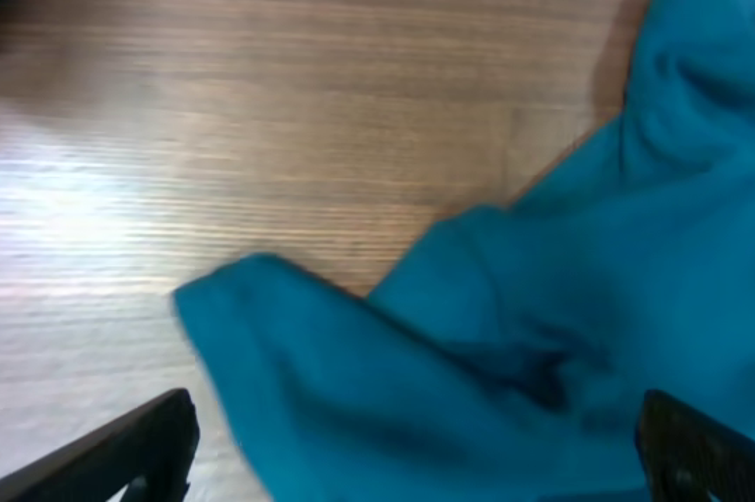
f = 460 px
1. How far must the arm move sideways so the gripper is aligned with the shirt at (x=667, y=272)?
Right 13.5 cm
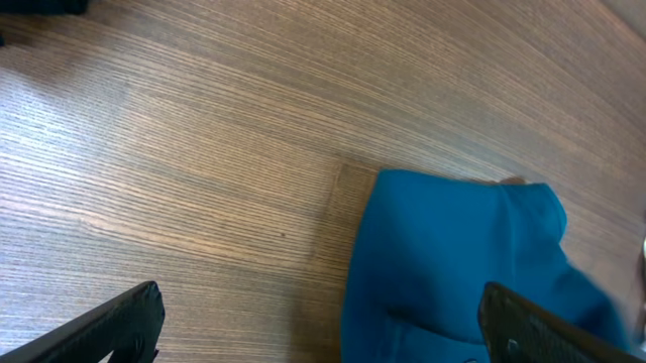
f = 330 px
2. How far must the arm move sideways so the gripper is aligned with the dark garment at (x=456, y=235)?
Right 12.8 cm
